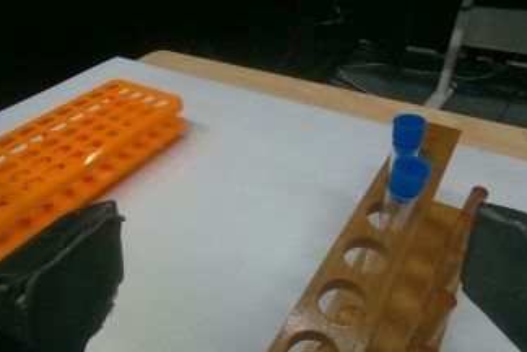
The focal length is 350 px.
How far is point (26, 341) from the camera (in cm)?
5.6
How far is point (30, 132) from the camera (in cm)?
37.7
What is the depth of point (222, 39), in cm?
157.3
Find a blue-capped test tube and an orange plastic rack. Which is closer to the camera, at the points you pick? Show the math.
Blue-capped test tube: at (412, 170), depth ≈ 15.9 cm
Orange plastic rack: at (36, 173), depth ≈ 31.5 cm
Comparison: 15.9 < 31.5
Answer: blue-capped test tube
